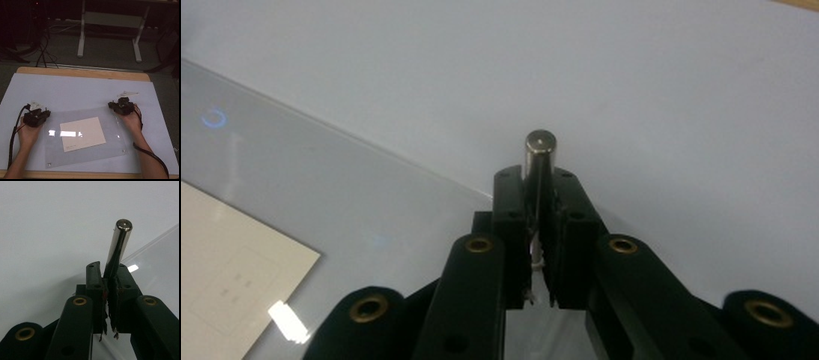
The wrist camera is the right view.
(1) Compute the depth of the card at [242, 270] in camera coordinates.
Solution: 132 mm
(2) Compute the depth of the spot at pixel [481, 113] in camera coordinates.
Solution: 166 mm
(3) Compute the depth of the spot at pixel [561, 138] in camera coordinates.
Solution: 153 mm
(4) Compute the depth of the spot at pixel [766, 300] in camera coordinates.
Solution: 58 mm
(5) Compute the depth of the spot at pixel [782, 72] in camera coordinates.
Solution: 160 mm
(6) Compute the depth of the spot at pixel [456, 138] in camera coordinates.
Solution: 159 mm
